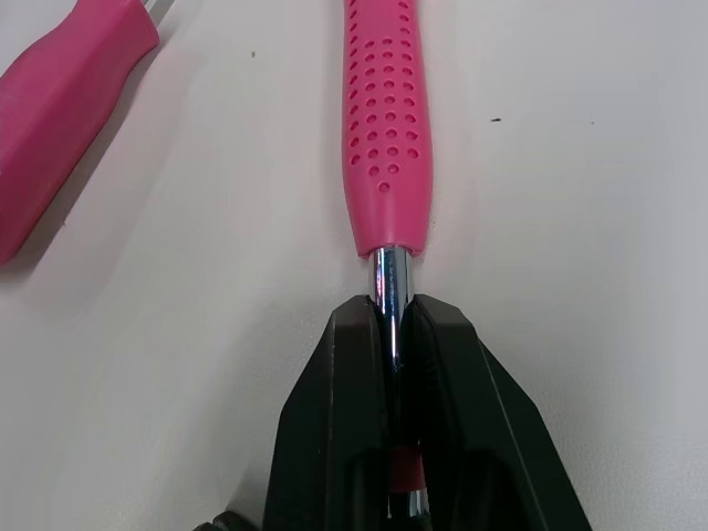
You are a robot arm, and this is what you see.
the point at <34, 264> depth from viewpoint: 0.113 m.
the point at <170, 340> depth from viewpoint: 0.104 m.
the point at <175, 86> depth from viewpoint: 0.128 m.
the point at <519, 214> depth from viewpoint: 0.106 m.
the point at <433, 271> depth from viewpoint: 0.103 m.
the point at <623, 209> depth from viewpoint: 0.104 m.
